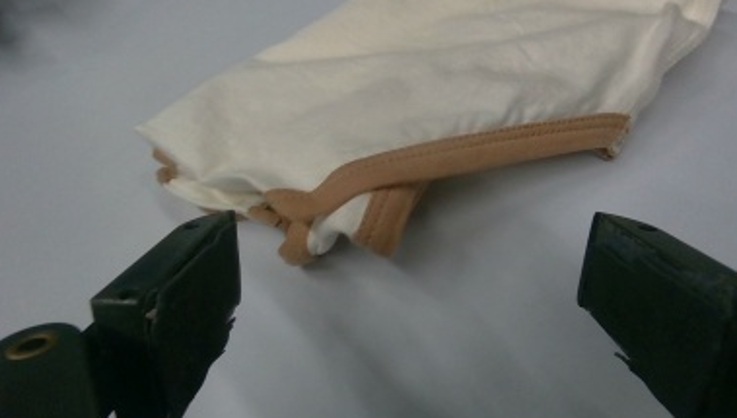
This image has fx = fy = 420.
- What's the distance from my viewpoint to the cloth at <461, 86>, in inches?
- around 6.0 in
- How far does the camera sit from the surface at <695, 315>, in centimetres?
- around 6.5 cm
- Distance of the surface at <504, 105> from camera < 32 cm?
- yes
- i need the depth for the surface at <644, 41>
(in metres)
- around 0.159 m
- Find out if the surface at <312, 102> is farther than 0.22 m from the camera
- no
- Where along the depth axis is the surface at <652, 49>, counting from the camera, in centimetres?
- around 15.7 cm
